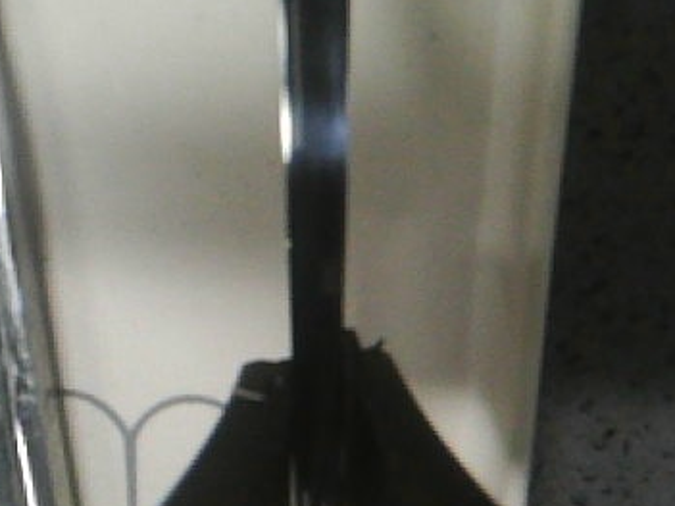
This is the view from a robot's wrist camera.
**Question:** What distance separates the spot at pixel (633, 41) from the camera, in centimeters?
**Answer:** 13.1cm

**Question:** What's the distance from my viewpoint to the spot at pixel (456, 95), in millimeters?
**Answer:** 133mm

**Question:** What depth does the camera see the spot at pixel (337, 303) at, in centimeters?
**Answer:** 10.5cm

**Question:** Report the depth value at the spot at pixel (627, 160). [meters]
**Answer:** 0.137m

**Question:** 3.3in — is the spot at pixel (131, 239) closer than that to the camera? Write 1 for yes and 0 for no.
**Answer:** 0

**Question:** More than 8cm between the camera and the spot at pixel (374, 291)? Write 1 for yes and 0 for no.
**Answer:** 1

